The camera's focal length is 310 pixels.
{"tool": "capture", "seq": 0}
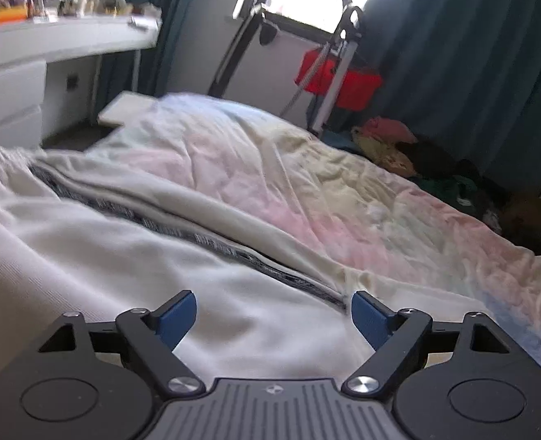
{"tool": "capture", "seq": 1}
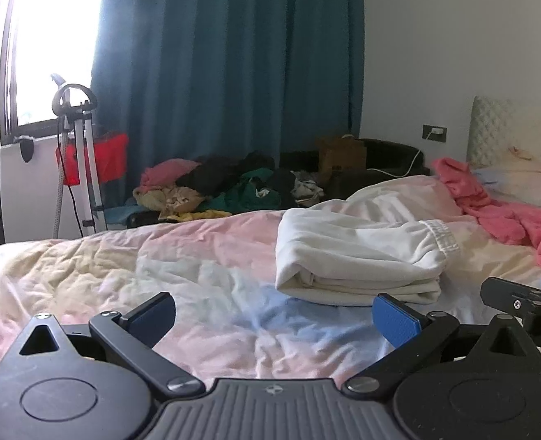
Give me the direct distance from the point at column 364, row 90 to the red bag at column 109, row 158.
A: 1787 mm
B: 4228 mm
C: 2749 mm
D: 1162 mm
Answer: A
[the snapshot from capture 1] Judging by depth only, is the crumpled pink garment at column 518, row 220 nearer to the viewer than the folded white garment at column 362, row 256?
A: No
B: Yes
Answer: A
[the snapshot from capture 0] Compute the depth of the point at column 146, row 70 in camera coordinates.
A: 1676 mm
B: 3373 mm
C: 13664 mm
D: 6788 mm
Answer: A
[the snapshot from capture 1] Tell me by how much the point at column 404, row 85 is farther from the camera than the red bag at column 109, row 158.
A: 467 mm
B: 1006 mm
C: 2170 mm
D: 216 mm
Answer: A
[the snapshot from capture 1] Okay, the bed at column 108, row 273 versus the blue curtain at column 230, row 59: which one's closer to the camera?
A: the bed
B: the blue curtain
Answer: A
